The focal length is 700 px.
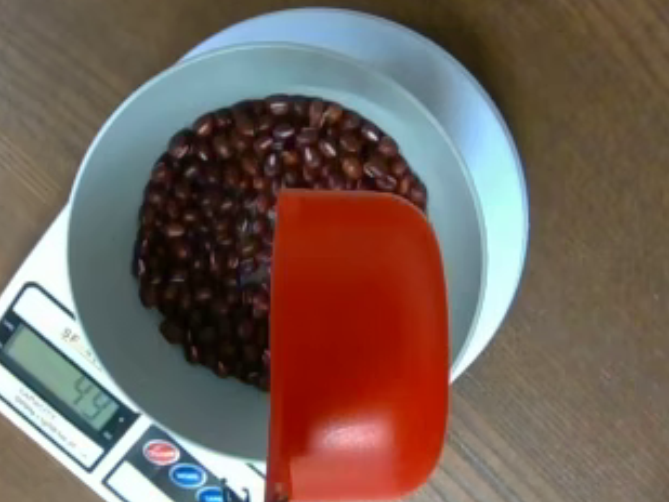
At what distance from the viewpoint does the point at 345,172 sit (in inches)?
8.85

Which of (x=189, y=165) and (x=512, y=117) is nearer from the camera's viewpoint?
(x=189, y=165)

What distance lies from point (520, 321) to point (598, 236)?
0.141 ft

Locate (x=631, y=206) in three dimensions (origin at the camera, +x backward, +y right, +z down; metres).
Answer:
(-0.271, 0.110, -0.016)

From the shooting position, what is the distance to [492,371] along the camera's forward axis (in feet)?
0.931

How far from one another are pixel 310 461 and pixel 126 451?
0.685ft

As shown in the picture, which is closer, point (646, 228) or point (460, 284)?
point (460, 284)

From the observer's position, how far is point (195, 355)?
0.761 ft

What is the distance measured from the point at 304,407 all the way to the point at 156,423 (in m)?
0.125

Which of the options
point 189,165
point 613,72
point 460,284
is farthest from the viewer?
point 613,72

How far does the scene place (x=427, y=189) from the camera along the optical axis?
224 mm

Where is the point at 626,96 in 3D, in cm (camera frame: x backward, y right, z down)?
(-26.5, 10.5, -5.6)

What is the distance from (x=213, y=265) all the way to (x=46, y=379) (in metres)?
0.102

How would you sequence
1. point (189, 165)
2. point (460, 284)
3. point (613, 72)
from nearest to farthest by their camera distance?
point (460, 284) → point (189, 165) → point (613, 72)

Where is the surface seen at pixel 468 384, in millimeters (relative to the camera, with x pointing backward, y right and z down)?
(-285, 53, 54)

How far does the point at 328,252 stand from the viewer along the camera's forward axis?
0.104 metres

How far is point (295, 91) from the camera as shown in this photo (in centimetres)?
22.1

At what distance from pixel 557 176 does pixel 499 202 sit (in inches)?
1.87

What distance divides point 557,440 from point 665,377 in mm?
48

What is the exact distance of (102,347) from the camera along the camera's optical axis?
0.674ft

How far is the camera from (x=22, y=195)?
28.4 cm

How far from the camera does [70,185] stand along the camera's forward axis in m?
0.282
